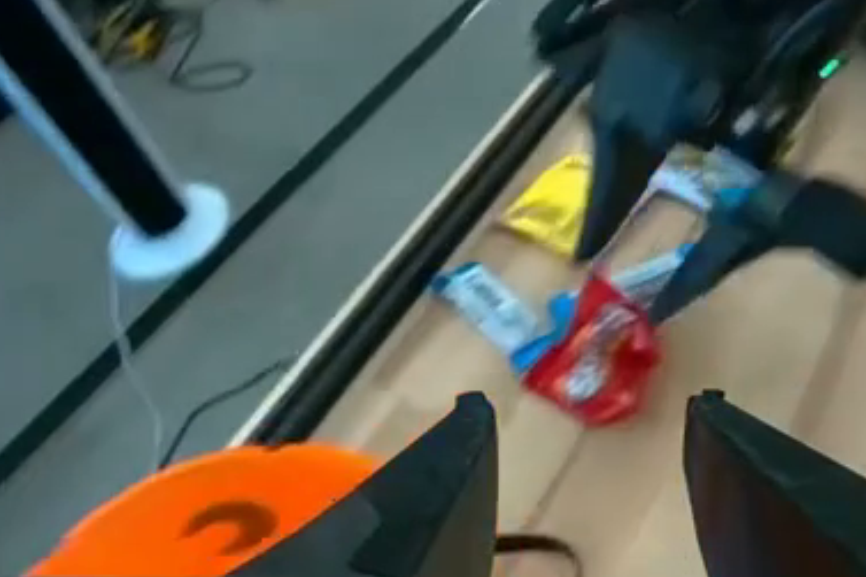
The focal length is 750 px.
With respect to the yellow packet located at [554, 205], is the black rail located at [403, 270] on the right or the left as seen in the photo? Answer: left
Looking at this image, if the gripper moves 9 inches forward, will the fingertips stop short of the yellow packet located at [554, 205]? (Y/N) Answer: Y
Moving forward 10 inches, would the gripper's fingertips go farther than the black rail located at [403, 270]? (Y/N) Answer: N
